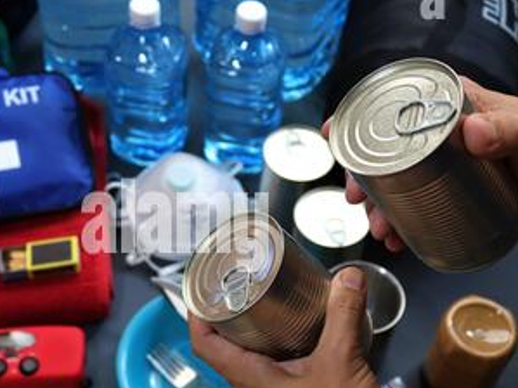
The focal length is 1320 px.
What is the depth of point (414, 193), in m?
0.975
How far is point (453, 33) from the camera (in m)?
1.254
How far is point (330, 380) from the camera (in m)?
0.998
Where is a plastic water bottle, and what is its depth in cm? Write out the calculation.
Pixel: (243, 89)
Edge pixels: (243, 172), (253, 0)
Size in pixels = sqrt((253 - 243)**2 + (172 - 0)**2) = 172 px
True size ~ 18.1 cm
Distance = focal length * true size / size in pixels = 1320 * 18.1 / 172 = 138.9 cm
